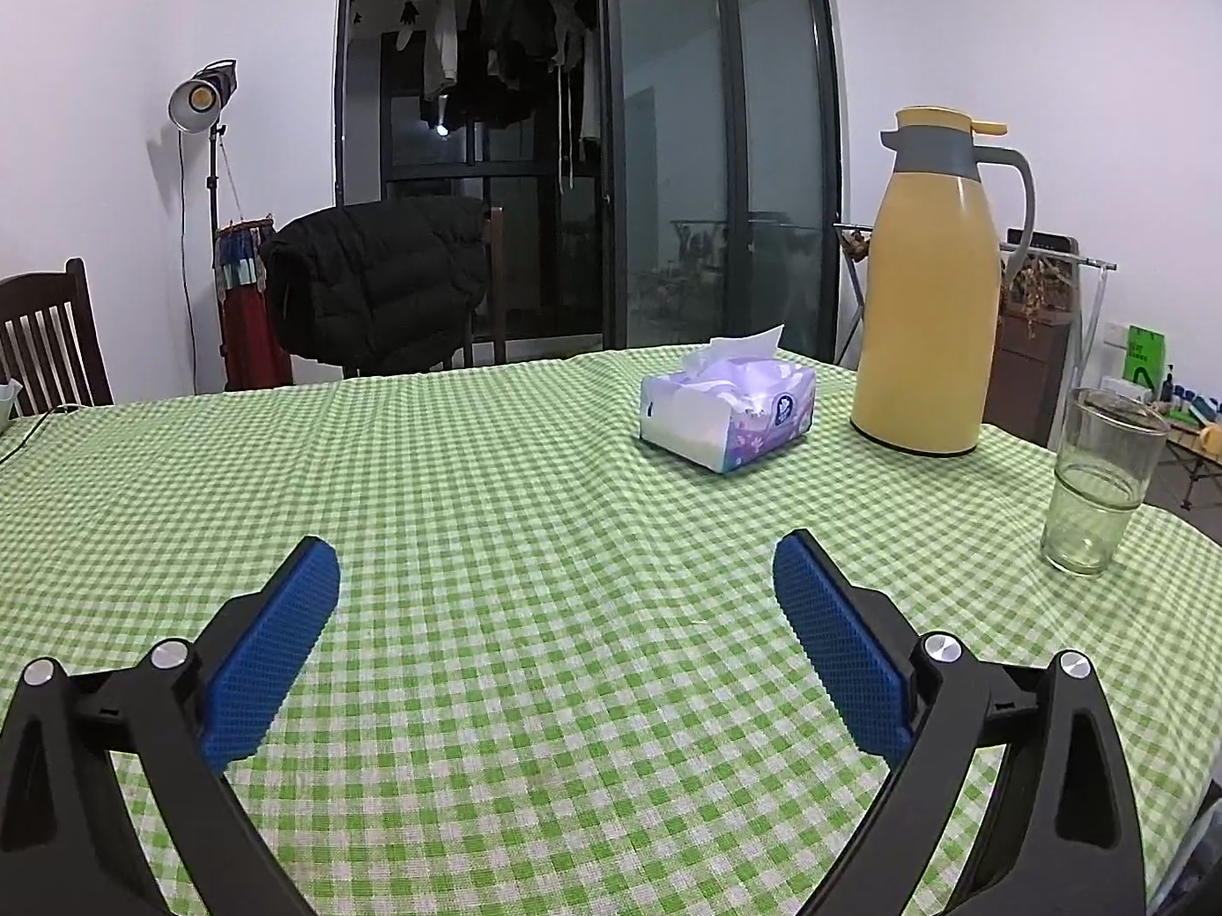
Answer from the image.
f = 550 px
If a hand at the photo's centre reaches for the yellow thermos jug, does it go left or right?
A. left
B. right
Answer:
B. right
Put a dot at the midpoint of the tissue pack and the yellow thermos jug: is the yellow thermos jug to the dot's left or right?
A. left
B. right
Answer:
B. right
